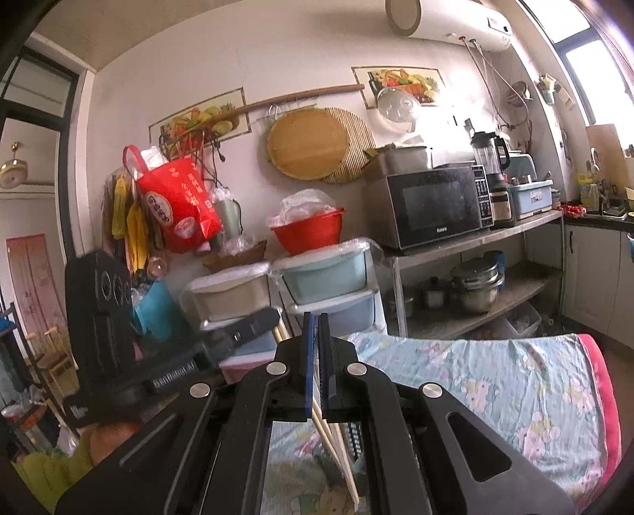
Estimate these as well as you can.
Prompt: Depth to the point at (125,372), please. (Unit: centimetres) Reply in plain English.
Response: From the viewpoint of this photo, the point at (125,372) is 10.3 cm away.

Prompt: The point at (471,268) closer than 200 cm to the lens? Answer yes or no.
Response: Yes

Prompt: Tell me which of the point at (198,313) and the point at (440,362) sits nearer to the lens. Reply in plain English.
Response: From the camera's viewpoint, the closer of the point at (198,313) and the point at (440,362) is the point at (440,362).

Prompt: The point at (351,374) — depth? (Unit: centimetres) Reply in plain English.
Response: From where the picture was taken, the point at (351,374) is about 7.6 cm away.

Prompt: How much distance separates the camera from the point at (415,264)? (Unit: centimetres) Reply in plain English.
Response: The distance between the camera and the point at (415,264) comes out to 77.3 cm.

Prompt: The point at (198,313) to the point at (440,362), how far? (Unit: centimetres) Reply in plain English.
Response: The vector from the point at (198,313) to the point at (440,362) has a length of 87.1 cm.

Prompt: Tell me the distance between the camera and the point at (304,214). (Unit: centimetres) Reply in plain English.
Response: By my estimate, the point at (304,214) is 86.8 cm from the camera.

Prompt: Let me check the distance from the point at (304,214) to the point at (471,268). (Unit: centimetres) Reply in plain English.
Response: The vector from the point at (304,214) to the point at (471,268) has a length of 75.2 cm.

